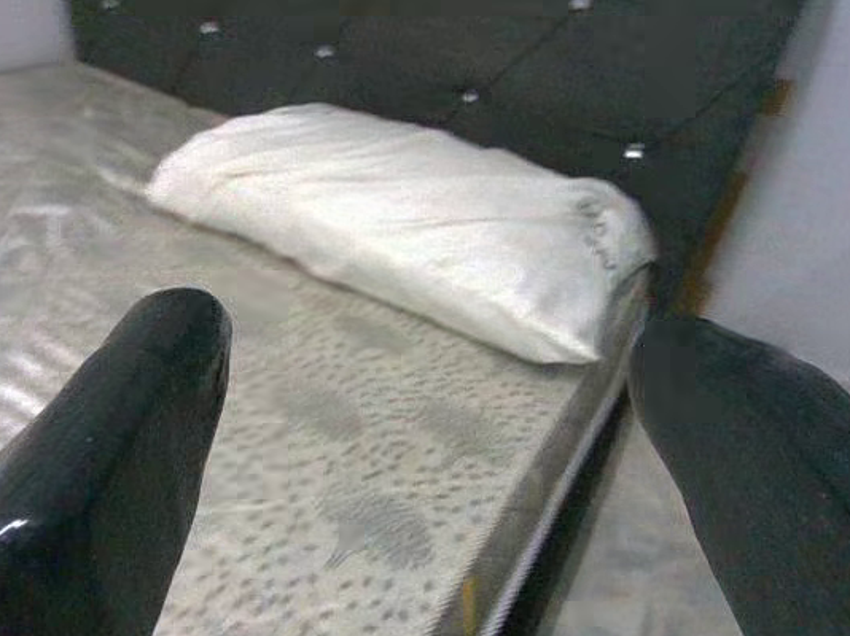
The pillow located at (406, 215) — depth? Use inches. 31.0 in
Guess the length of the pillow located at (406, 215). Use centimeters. 61.0 cm
